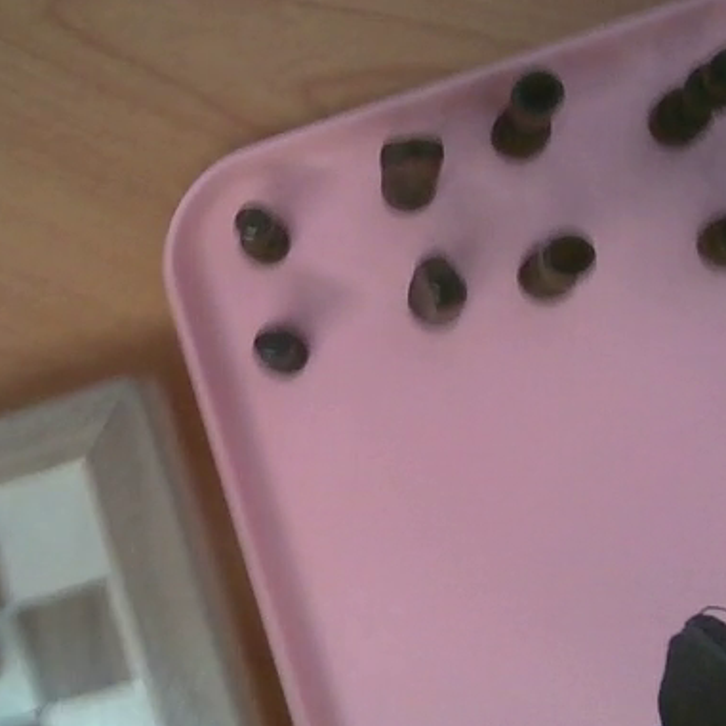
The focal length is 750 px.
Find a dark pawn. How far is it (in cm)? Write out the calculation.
Pixel: (681, 117)
Endpoints: (690, 75), (723, 109)
Size in pixels = sqrt((723 - 690)**2 + (109 - 75)**2) = 47 px
Physical size ~ 1.3 cm
Depth = focal length * physical size / size in pixels = 750 * 1.3 / 47 = 20.7 cm
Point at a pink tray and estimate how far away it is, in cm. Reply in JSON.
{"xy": [490, 507], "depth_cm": 22.2}
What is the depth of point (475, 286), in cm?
22.5
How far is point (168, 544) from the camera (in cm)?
20.9
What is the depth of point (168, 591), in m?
0.208
